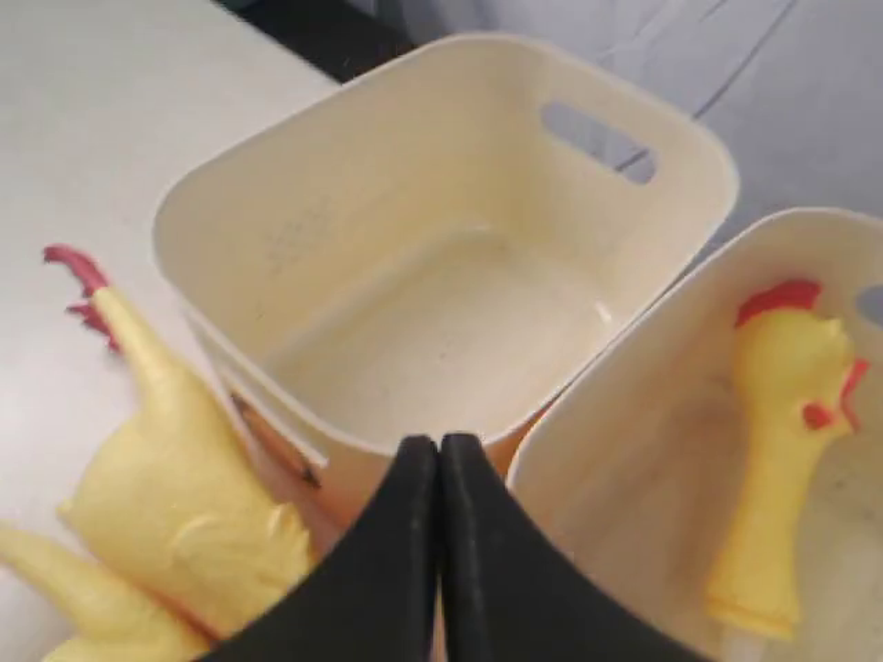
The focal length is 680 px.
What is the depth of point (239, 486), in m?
0.27
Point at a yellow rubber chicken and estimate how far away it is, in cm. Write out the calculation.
Position in the image: (798, 371)
Edge pixels: (768, 636), (809, 282)
Span in pixels = sqrt((809 - 768)^2 + (636 - 282)^2) = 356 px
True span ≈ 15.4 cm
Distance = focal length * true span / span in pixels = 680 * 15.4 / 356 = 29.4 cm
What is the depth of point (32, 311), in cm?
40.8
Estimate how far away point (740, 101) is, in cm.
48.0
